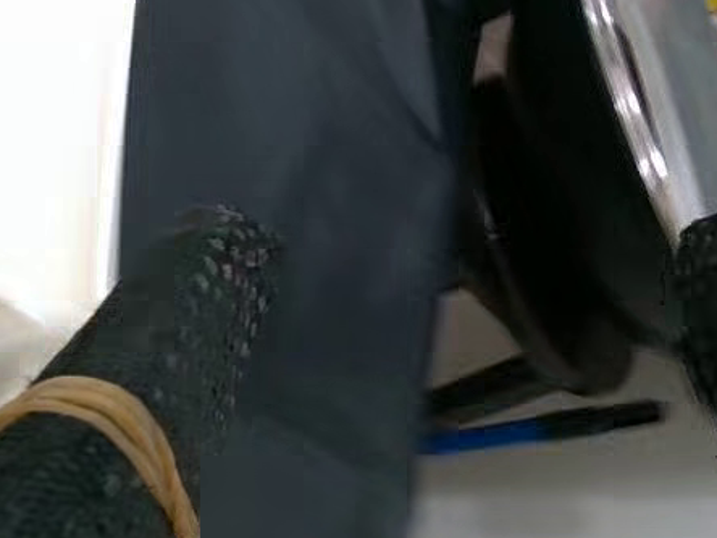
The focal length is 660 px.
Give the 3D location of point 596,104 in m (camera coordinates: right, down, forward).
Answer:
(0.131, -0.091, 0.343)

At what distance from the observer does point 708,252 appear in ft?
0.277

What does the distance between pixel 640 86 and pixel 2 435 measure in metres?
0.372

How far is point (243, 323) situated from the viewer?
0.087 m

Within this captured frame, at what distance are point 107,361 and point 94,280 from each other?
0.101m

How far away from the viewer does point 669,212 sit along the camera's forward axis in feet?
1.074

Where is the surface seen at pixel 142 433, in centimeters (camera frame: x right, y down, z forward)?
(-2.0, 1.5, 6.2)

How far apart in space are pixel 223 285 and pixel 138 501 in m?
0.028

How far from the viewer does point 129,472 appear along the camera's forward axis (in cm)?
6.1

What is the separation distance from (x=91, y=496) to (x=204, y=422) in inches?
0.65

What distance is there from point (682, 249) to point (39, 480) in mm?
84

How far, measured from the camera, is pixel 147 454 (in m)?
0.063

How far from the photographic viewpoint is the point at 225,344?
8.1 cm

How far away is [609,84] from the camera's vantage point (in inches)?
13.26

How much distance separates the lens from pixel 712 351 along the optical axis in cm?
8.1

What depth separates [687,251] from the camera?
9.0 centimetres

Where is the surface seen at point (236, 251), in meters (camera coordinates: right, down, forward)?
(-0.016, -0.002, 0.087)
